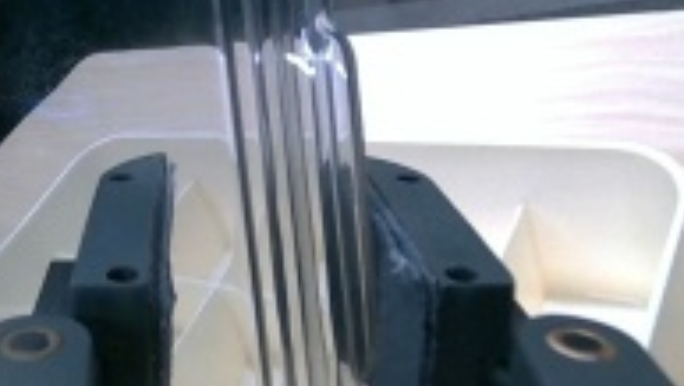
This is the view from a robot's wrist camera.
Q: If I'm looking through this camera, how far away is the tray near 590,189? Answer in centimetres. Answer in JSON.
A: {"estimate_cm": 29.2}
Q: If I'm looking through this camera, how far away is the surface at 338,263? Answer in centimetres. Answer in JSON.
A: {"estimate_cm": 9.2}
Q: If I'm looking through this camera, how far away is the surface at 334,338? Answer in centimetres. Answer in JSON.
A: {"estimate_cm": 9.2}
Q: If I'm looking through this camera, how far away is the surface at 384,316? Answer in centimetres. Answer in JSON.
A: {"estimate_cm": 8.8}
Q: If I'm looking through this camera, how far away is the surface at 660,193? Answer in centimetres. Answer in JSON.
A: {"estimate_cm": 27.0}
